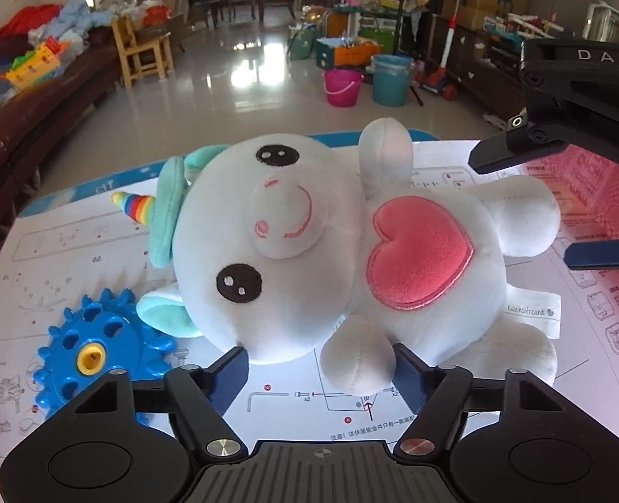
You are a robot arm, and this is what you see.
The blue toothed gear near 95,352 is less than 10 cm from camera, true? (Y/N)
N

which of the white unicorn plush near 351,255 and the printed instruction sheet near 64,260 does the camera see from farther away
Probably the printed instruction sheet.

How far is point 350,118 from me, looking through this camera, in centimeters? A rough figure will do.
Close to 146 cm.

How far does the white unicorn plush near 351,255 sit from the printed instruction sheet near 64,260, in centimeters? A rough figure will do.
They're about 27 cm apart.

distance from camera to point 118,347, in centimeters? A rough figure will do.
Around 18 cm.

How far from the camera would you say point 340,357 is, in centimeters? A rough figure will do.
I'd say 12 cm.

